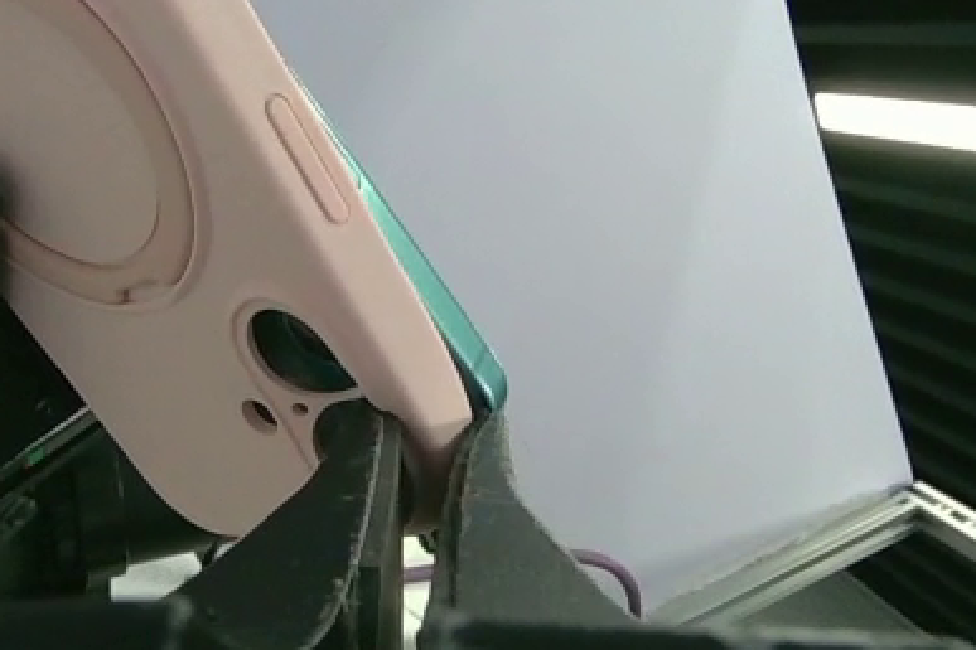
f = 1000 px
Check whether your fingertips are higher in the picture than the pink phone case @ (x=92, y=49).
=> no
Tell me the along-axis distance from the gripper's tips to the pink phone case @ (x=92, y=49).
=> 1.9 centimetres
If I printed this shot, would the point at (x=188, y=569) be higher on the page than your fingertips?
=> no
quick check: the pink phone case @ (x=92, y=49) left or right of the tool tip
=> left
